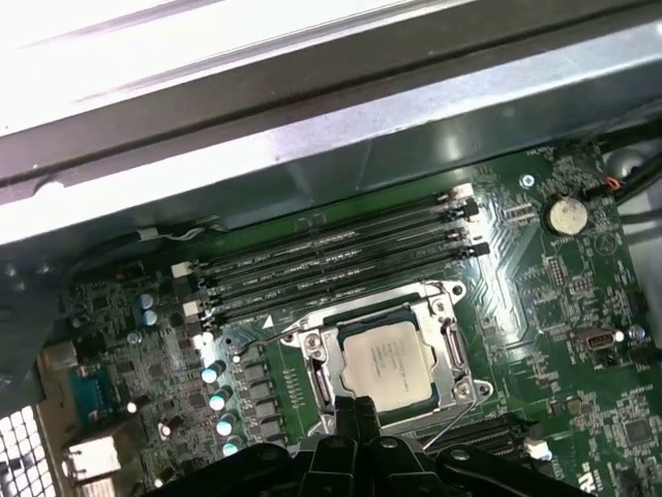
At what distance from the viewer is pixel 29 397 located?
0.184 metres

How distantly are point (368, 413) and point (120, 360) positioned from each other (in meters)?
0.151

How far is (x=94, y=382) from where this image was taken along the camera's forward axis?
0.216 metres

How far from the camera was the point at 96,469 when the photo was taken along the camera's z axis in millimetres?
192

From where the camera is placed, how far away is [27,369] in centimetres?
17.1

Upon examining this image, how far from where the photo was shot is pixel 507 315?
22.0cm

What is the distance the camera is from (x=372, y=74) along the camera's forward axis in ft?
0.232

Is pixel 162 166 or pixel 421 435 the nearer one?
pixel 162 166

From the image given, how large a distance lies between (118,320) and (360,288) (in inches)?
5.24

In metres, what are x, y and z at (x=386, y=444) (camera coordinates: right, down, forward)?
(0.015, 0.053, 0.112)

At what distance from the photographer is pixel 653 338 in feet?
0.716

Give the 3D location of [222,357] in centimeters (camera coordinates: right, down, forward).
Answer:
(-5.9, 5.7, 22.1)

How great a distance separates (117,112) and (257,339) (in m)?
0.165

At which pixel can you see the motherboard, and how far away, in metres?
[579,415], 0.219 metres

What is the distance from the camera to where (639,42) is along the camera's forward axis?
2.81 inches

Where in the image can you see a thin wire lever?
(455, 419)

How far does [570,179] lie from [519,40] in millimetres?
177

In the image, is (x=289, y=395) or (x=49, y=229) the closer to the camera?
(x=49, y=229)

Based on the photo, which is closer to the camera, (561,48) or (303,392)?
(561,48)
